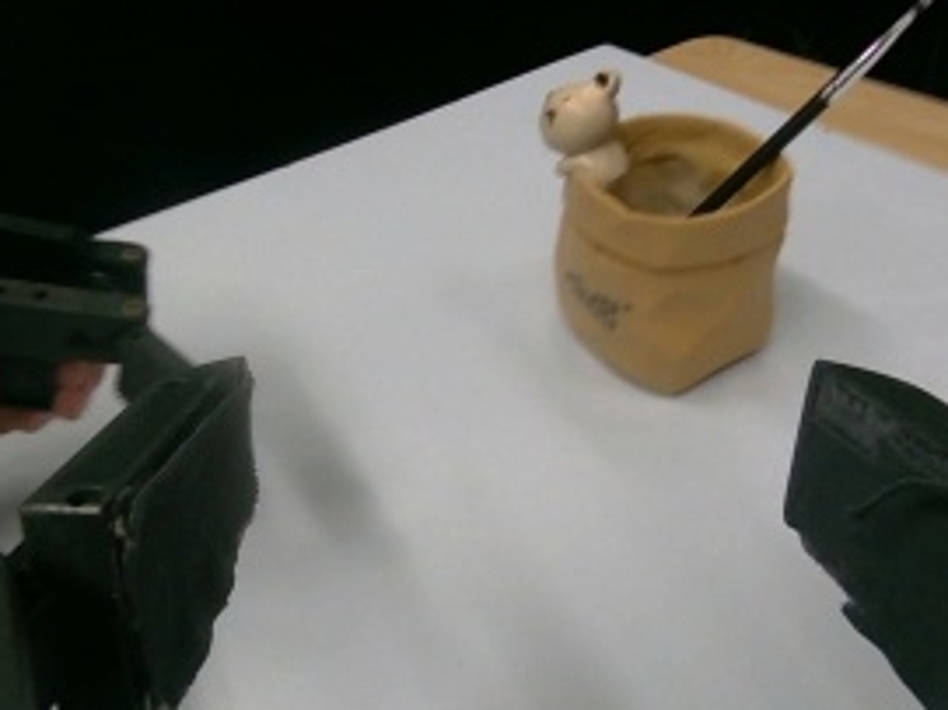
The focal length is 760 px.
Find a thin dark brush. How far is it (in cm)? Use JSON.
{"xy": [774, 141], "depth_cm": 24.6}
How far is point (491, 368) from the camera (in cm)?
30.9
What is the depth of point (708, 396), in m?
0.278
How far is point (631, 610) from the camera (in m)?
0.222
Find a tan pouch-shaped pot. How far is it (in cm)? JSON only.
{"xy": [666, 260], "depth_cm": 23.9}
